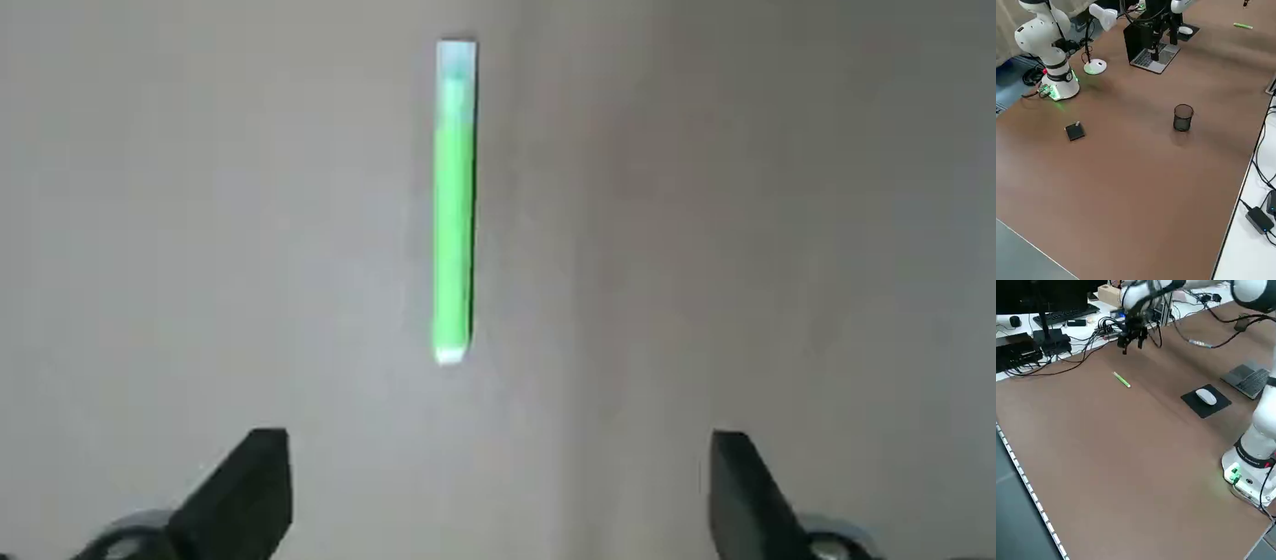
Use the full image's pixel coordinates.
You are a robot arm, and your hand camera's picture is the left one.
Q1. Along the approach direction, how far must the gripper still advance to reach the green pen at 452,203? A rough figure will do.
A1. 6 in more.

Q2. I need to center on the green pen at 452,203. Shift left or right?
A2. Looks like left.

